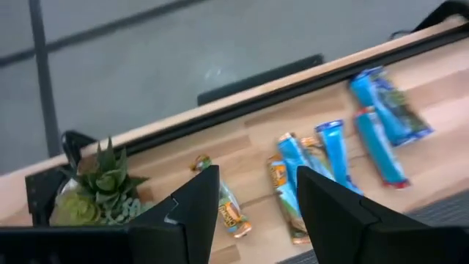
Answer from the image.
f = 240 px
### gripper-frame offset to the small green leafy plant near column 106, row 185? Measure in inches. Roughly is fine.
7 inches left, then 4 inches down, then 6 inches forward

